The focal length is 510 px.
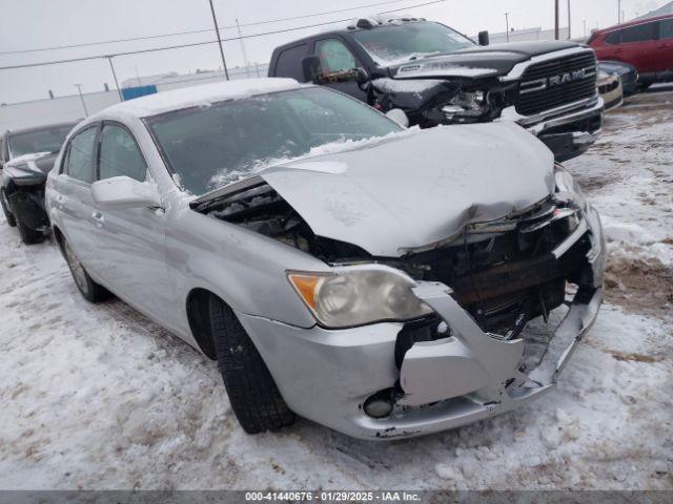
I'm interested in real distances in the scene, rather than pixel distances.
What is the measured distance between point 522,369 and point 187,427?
5.42 ft

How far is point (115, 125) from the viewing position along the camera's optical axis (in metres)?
3.33

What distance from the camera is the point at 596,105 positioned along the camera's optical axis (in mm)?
5617

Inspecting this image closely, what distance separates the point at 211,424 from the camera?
102 inches

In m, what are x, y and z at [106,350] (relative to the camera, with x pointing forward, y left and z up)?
(3.56, 1.60, -0.68)

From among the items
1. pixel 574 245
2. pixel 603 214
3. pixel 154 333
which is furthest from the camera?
pixel 603 214

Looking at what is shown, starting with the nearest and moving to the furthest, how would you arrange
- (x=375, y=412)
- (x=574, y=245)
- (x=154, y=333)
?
(x=375, y=412)
(x=574, y=245)
(x=154, y=333)

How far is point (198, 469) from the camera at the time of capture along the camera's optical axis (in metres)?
2.30

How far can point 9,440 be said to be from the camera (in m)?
2.75

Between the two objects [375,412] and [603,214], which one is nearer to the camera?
[375,412]

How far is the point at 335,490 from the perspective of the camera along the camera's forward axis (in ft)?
6.79

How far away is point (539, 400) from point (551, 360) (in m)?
0.30

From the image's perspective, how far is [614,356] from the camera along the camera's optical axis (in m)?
2.57

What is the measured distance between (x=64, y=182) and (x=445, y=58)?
12.9 feet

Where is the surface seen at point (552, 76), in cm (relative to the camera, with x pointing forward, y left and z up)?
(525, -222, 181)

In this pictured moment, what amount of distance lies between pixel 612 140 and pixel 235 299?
7.39 m

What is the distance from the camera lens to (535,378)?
210 centimetres

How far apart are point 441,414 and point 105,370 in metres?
2.32

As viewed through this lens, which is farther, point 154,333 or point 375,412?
point 154,333

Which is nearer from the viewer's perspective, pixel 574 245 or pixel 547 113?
pixel 574 245

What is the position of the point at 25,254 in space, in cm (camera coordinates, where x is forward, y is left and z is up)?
(688, 418, -4)

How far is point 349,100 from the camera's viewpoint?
148 inches

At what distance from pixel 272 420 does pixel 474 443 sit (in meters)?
0.89
